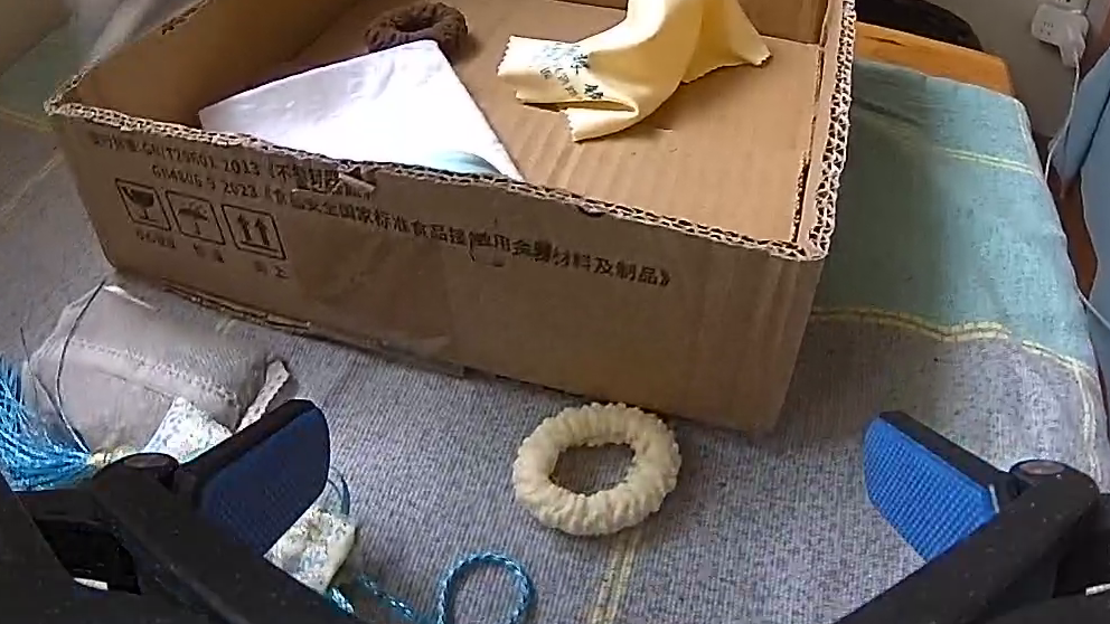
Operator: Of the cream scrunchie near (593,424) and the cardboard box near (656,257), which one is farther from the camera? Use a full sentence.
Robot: Seen from the camera, of the cardboard box near (656,257) and the cream scrunchie near (593,424) the further one is the cream scrunchie.
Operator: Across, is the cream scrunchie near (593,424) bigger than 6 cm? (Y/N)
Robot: N
